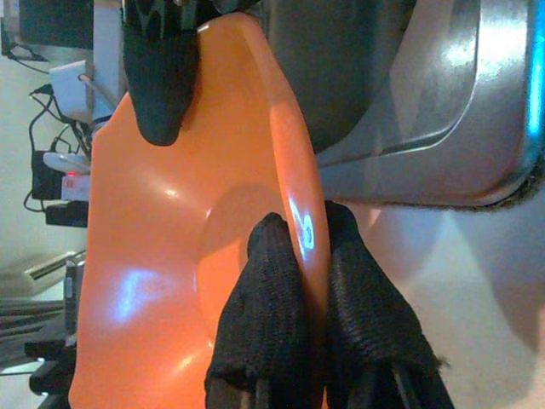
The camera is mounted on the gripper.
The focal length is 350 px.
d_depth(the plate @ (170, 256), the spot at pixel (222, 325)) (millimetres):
157
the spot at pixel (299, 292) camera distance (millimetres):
65
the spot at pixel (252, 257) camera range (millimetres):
73
